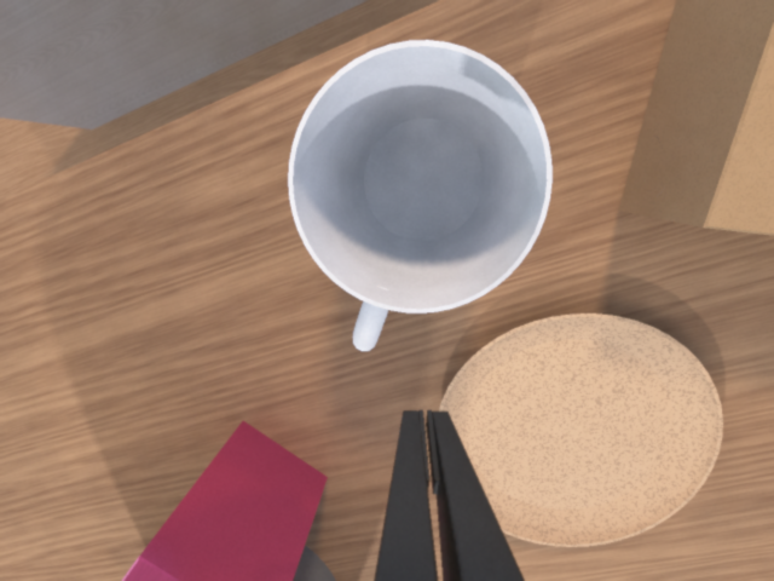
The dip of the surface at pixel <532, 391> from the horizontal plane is 0 degrees.
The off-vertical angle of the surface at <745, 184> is 90 degrees.
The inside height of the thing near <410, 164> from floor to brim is 9.3 centimetres.
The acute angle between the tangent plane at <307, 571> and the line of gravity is 12 degrees.
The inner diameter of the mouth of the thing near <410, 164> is 7.4 centimetres.
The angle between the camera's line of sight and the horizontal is 72 degrees.
